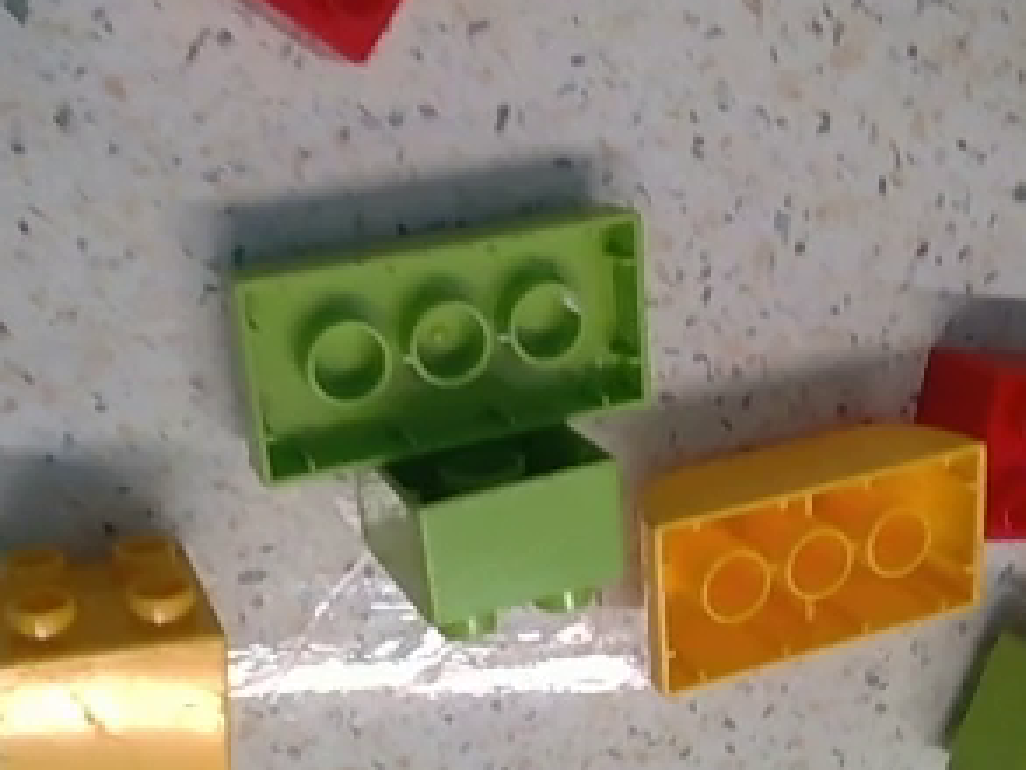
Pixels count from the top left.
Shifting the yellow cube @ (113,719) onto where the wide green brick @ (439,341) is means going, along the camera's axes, 0.044 metres to the right, 0.052 metres up and 0.026 metres forward.
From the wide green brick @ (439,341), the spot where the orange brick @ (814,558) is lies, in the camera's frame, 0.064 metres to the right, 0.036 metres down and 0.022 metres forward.
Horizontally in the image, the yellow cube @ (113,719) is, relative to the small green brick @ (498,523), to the left.
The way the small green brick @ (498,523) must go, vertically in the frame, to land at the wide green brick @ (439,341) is up.
